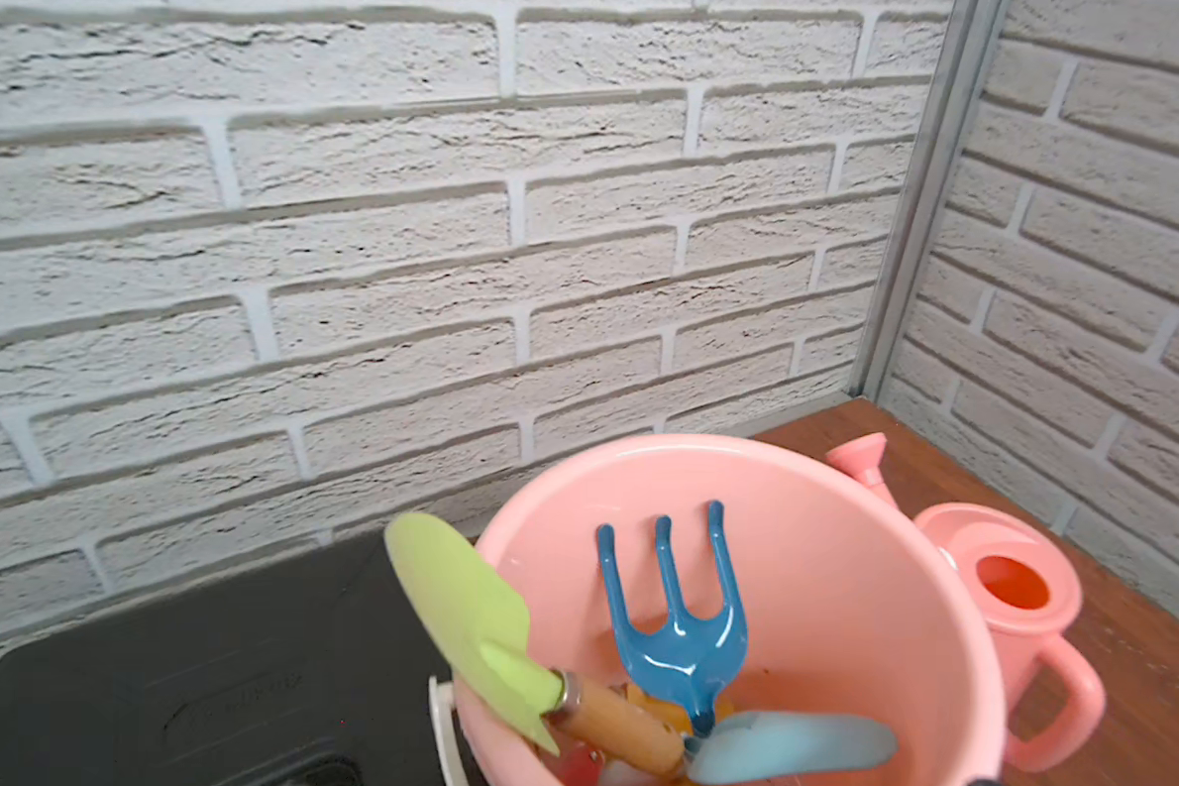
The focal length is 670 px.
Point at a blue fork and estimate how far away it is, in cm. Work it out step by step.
Location: (682, 660)
Endpoints: (616, 638), (744, 611)
Size in pixels = √((744 − 616)² + (638 − 611)²) = 131 px
True size ≈ 7.2 cm
Depth = focal length × true size / size in pixels = 670 × 7.2 / 131 = 36.8 cm
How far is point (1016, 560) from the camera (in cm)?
41.0
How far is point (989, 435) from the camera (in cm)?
69.0
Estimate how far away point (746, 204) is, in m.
0.590
